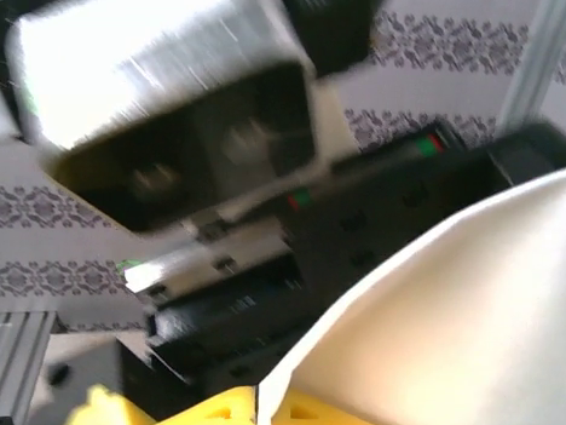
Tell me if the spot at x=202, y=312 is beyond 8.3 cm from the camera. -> yes
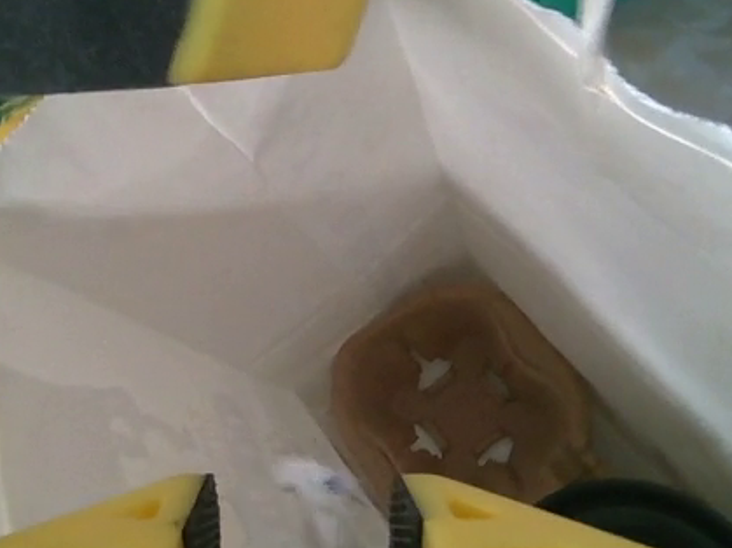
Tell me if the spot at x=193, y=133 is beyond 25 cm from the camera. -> no
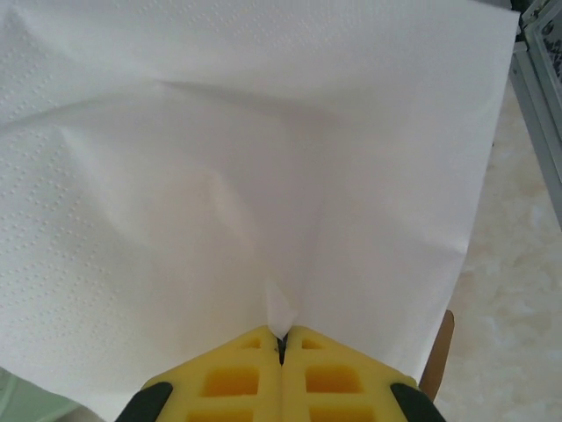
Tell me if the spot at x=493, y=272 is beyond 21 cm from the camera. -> yes
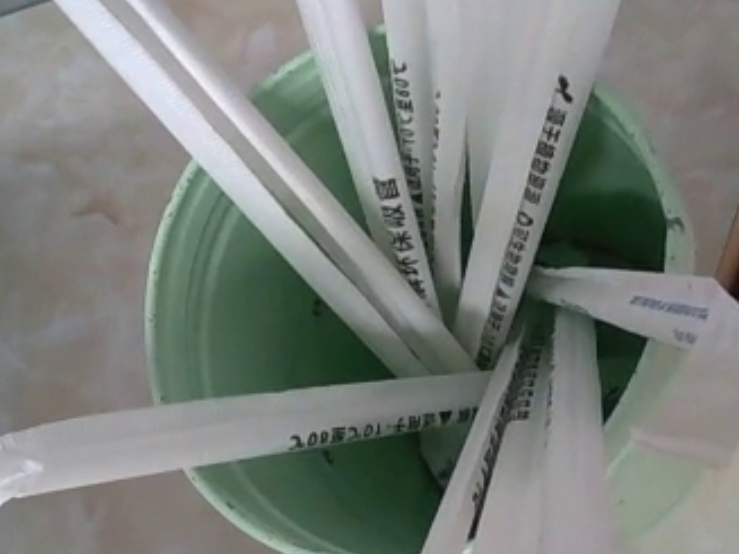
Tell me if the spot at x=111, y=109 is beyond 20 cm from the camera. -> yes
